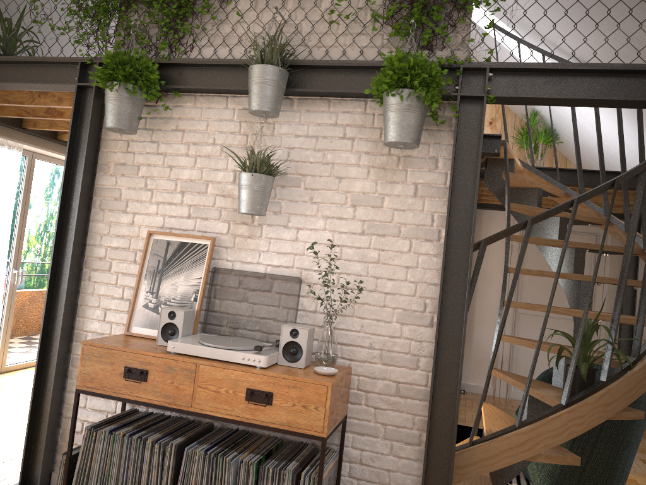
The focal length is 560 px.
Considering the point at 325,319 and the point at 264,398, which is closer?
the point at 264,398

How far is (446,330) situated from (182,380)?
4.16ft

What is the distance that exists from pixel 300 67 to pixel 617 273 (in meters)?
5.56

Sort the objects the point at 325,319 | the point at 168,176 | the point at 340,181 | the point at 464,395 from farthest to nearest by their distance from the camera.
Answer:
the point at 464,395 > the point at 168,176 > the point at 340,181 > the point at 325,319

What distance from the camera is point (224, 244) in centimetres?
308

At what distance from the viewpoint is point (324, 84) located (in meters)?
2.98

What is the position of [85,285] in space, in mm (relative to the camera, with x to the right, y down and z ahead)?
(-1394, 393, 3280)

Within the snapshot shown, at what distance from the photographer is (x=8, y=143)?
16.8 feet

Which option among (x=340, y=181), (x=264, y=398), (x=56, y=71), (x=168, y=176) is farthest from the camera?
(x=56, y=71)

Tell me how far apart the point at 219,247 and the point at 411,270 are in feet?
3.47

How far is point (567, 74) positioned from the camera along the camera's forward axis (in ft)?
8.76

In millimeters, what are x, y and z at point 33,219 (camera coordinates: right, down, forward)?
(-3021, 8, 5839)

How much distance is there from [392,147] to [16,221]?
4477 mm

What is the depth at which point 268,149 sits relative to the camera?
3067 millimetres

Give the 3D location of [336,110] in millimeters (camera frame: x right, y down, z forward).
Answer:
(73, -577, 2993)

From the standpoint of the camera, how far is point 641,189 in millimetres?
2991

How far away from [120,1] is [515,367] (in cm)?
610

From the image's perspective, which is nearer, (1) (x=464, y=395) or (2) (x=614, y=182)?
(2) (x=614, y=182)

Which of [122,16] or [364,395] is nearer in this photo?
[364,395]

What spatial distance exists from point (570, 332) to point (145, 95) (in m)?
5.95

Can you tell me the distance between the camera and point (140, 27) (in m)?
3.21

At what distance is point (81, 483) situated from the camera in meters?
2.68

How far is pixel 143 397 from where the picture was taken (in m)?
2.61
